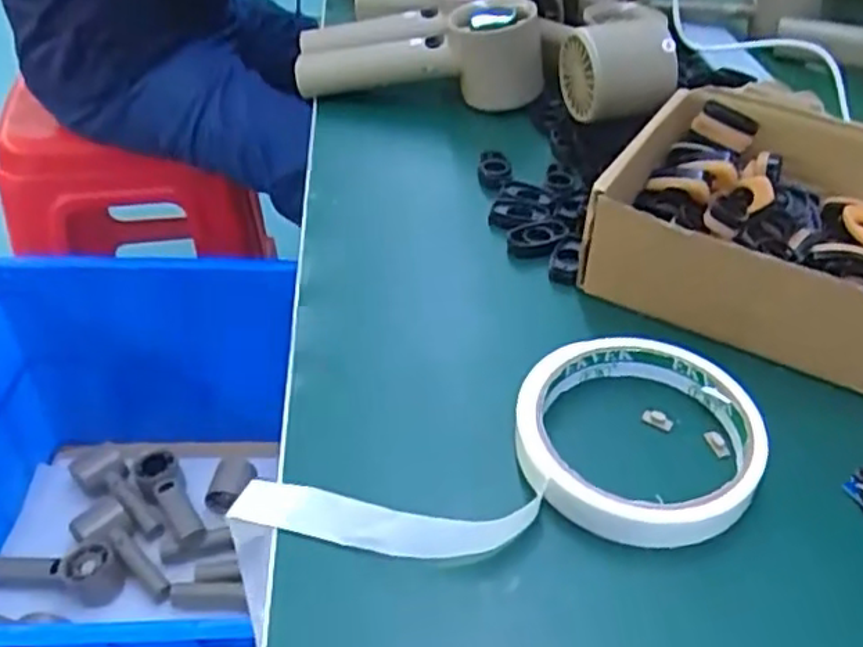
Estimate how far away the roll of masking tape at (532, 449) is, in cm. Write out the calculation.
Endpoints: (244, 488), (768, 459)
Real span ≈ 19.4 cm
Apparent span = √((768 - 244)² + (488 - 459)²) = 525 px
Focal length ≈ 790 px
Depth = focal length · real span / apparent span = 790 · 19.4 / 525 = 29.2 cm
